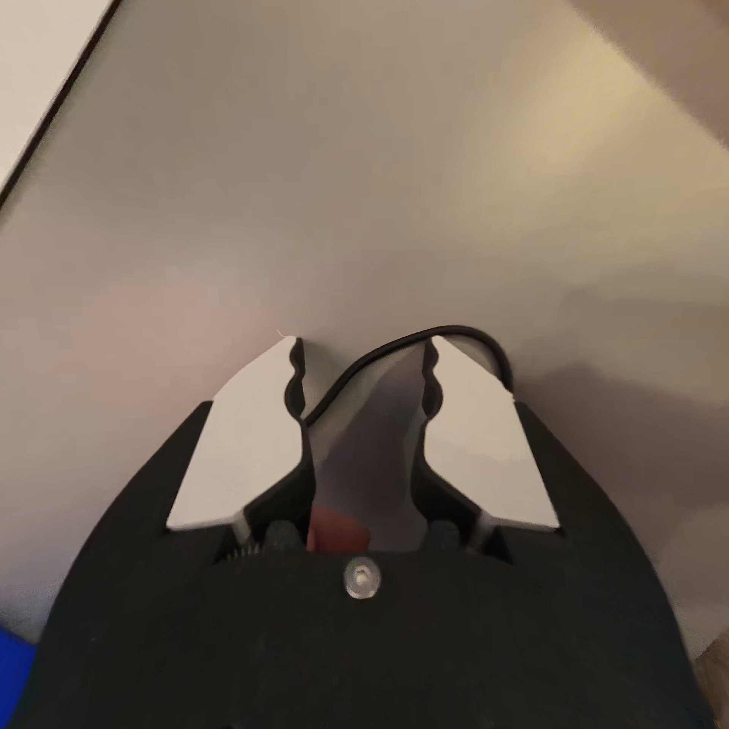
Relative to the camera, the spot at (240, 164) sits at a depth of 13.7 cm.
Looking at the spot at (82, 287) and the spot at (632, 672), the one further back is the spot at (82, 287).
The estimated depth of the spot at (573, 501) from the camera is 6.4 cm.
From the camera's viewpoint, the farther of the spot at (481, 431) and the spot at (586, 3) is the spot at (586, 3).
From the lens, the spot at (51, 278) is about 14.1 cm away.
